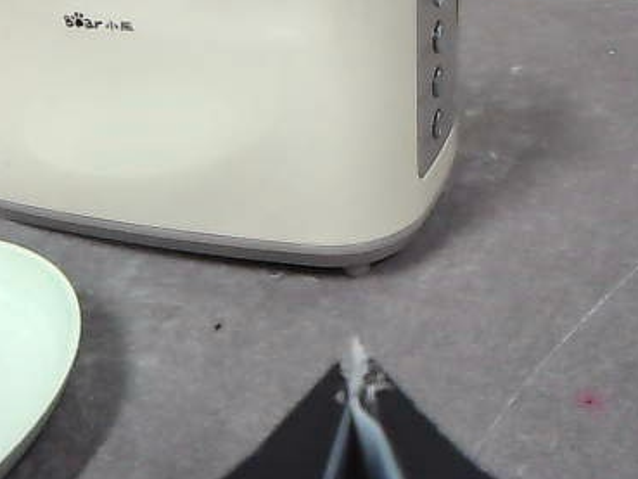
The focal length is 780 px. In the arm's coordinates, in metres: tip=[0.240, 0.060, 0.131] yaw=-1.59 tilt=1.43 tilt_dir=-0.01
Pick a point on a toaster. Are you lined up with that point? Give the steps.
Toaster: pixel (194, 51)
Spot straight below the gripper: below the image
Gap right in the image ≈ -0.066 m
Gap up in the image ≈ 0.204 m
Image right, in the arm's axes = (cos(yaw), sin(yaw)) = (cos(-1.59), sin(-1.59)) = (-0.019, -1.000)
Image up, in the arm's axes = (-sin(yaw), cos(yaw)) = (1.000, -0.019)
Move = gap right * image right + gap up * image up = -0.066 * (-0.019, -1.000) + 0.204 * (1.000, -0.019) = (0.205, 0.062) m
Target = tip + move = (0.240, 0.060) + (0.205, 0.062) = (0.445, 0.122) m
Length of the move = sqrt(0.205^2 + 0.062^2) = 0.214 m
Lined up (within 0.02 m)? 0.214 >= 0.02, so no
